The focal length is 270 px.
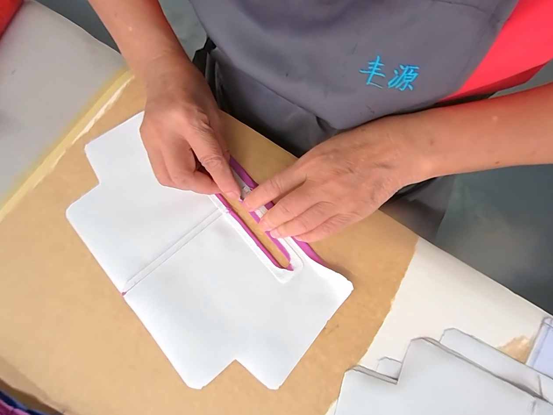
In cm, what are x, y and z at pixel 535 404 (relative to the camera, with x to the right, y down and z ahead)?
(22.3, 16.9, 23.4)

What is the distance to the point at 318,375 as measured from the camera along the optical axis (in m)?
0.248

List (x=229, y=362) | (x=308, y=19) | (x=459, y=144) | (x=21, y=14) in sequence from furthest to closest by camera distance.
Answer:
(x=21, y=14) > (x=229, y=362) > (x=459, y=144) > (x=308, y=19)

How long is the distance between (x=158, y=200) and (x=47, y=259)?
0.392ft

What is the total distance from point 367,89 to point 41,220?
0.325 meters

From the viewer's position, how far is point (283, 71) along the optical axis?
0.731 feet

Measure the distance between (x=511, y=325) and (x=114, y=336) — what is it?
1.228 feet

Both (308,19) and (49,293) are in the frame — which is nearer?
(308,19)

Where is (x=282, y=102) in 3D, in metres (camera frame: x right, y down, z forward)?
(0.006, -0.108, 0.279)

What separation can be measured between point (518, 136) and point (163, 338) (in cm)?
33.5

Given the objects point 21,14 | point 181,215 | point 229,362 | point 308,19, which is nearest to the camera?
point 308,19

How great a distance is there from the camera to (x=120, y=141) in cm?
28.9

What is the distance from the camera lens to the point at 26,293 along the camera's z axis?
257mm

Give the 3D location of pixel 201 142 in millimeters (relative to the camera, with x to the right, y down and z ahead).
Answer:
(-64, -55, 230)

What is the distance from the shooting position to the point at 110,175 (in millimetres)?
281

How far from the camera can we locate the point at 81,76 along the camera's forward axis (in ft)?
1.011

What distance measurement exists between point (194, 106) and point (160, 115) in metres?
0.028

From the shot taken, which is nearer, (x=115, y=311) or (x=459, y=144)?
(x=459, y=144)

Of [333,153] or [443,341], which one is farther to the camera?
[443,341]

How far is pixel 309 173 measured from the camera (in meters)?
0.228

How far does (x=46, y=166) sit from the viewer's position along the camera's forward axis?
0.917ft

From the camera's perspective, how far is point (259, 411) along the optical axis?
0.242 m

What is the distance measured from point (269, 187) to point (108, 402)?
23.5 cm
